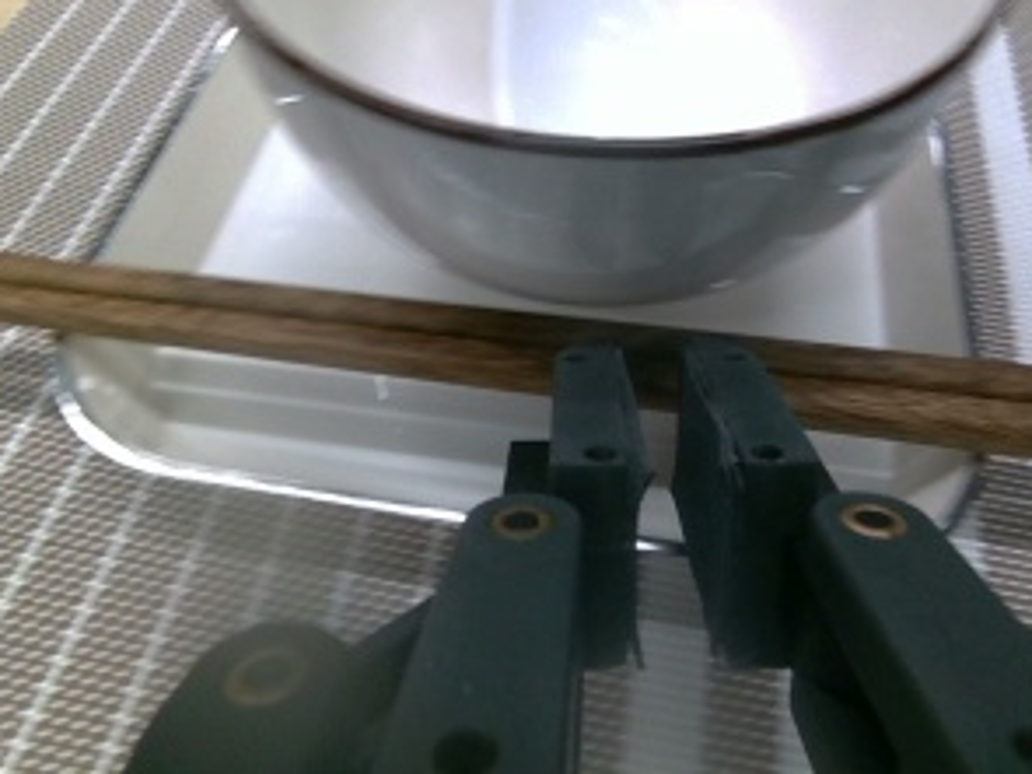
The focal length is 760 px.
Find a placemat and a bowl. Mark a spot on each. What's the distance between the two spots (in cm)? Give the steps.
Placemat: at (50, 572), depth ≈ 12.0 cm
Bowl: at (613, 110), depth ≈ 13.7 cm
Gap across the image ≈ 12.0 cm
Depth gap = 13.7 - 12.0 = 1.7 cm
Straight-line distance = √(gap across the image² + depth gap²) = √(12.0² + 1.7²) = 12.1 cm
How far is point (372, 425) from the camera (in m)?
0.13
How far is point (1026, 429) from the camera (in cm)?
10.0
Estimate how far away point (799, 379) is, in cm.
10.2
